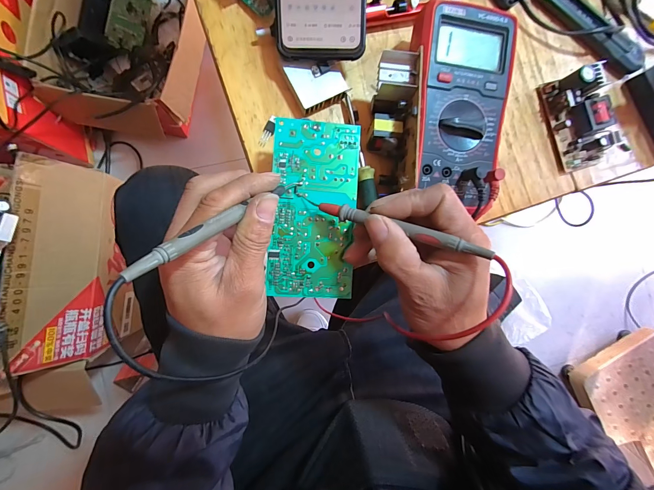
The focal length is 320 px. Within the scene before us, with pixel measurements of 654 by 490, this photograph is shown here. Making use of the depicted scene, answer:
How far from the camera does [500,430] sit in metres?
0.252

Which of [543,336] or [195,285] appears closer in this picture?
[195,285]

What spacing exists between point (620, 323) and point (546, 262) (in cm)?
31.1

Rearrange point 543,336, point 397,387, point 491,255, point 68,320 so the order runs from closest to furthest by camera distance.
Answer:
point 491,255
point 397,387
point 68,320
point 543,336

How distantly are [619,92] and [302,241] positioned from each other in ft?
1.318

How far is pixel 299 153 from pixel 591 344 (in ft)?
3.775

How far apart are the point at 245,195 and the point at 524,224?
974 mm

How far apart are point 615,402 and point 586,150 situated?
0.915 meters

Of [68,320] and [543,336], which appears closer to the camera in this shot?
[68,320]

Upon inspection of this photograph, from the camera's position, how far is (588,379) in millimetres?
861

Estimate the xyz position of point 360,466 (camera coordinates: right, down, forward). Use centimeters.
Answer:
(3.3, 21.7, 30.9)

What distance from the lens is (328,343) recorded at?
0.414 meters

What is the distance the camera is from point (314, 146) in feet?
0.869

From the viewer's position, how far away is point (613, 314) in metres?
0.998

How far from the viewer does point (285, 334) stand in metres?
0.398

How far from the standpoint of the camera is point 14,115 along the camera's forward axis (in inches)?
21.52

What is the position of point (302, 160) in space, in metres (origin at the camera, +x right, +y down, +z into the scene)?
(-0.020, -0.071, 0.263)

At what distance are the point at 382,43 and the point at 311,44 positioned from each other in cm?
8.4

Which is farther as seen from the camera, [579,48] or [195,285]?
[579,48]

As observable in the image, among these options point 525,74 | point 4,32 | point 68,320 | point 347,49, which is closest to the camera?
point 347,49

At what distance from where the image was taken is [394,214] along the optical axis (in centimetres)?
22.3

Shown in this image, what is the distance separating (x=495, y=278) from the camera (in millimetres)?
858

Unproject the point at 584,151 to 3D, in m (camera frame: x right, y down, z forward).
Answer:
(0.274, -0.100, 0.335)
